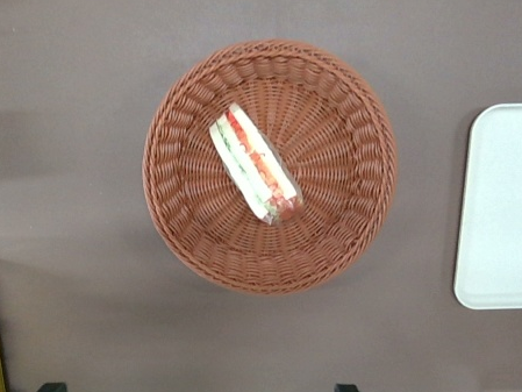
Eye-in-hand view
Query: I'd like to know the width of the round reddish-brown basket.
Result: 29.0cm
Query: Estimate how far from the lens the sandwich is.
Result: 48.0cm
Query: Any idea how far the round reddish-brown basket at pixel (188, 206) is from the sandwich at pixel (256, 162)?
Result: 13.4cm
